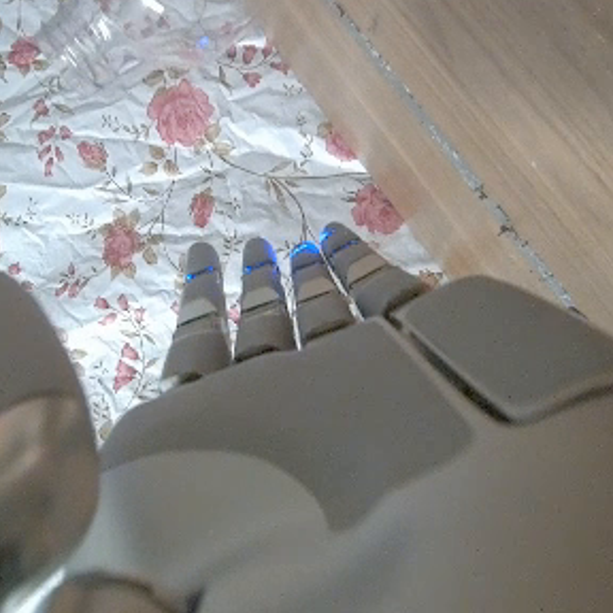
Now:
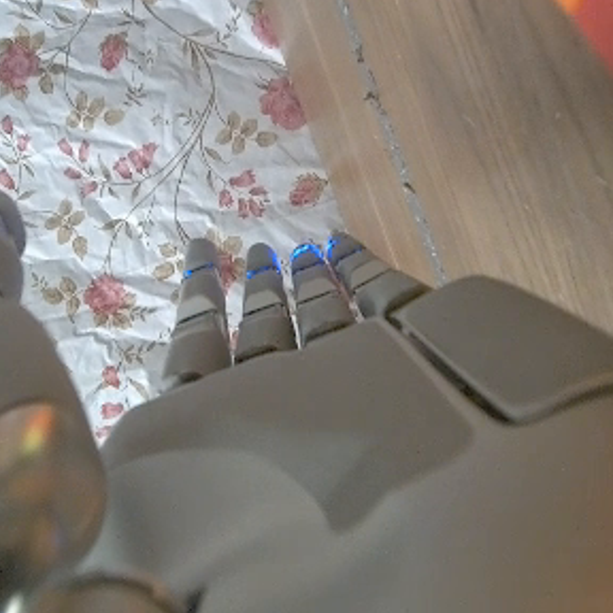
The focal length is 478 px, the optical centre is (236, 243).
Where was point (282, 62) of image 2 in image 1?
[363, 171]
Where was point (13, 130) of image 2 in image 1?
[129, 306]
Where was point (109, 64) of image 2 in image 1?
[202, 221]
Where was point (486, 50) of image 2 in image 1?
out of view
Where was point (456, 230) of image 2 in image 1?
out of view
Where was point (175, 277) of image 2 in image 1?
hidden
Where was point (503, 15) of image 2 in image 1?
out of view
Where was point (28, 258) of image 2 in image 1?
hidden
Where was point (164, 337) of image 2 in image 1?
hidden
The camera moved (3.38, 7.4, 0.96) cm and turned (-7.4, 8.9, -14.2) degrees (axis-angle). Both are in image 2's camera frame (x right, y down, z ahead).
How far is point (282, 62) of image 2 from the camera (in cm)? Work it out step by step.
In image 1: (363, 171)
Lens distortion: small, but non-square pixels can throw off triangulation
Estimated depth: about 57.2 cm
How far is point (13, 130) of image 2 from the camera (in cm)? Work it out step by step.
In image 1: (129, 306)
Lens distortion: small, but non-square pixels can throw off triangulation
Estimated depth: about 56.6 cm
